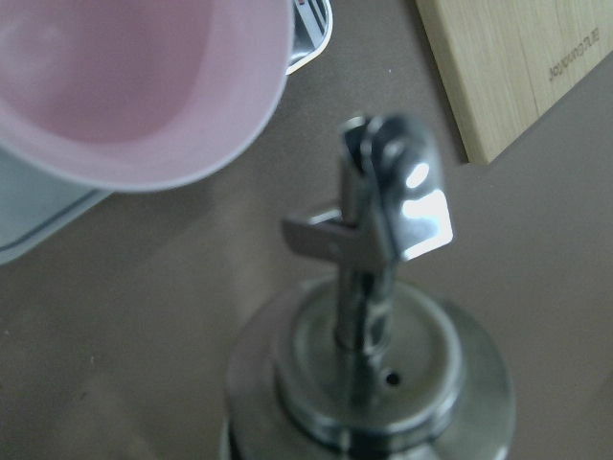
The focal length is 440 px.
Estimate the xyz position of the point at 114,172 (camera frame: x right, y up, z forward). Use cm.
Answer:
(-4.5, 1.3, 10.4)

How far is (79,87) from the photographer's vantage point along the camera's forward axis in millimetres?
154

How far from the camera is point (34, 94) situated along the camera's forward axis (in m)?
0.15

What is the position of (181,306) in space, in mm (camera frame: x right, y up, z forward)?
(-68, -42, 240)

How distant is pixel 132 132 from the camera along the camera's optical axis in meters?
0.14

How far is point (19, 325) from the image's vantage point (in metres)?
0.20

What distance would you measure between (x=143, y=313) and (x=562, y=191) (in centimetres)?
37.3

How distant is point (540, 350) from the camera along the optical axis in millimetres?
451

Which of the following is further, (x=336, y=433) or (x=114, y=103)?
(x=114, y=103)

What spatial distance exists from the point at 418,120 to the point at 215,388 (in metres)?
0.21

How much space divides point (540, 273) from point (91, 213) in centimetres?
38.7

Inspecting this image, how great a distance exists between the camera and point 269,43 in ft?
0.37

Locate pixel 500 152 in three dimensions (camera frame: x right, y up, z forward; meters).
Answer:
(0.152, 0.060, 0.349)

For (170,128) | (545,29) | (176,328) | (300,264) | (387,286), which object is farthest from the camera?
(545,29)

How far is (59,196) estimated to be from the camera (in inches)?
6.52

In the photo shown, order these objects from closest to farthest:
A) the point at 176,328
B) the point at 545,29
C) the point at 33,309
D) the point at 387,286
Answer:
the point at 387,286 → the point at 33,309 → the point at 176,328 → the point at 545,29

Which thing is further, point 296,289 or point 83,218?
point 83,218

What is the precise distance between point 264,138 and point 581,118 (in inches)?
12.32

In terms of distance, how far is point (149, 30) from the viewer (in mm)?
156

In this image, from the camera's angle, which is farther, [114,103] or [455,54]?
[455,54]

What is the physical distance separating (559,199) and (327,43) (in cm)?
29.4

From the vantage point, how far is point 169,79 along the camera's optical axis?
0.499ft

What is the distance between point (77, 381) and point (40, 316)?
0.04m
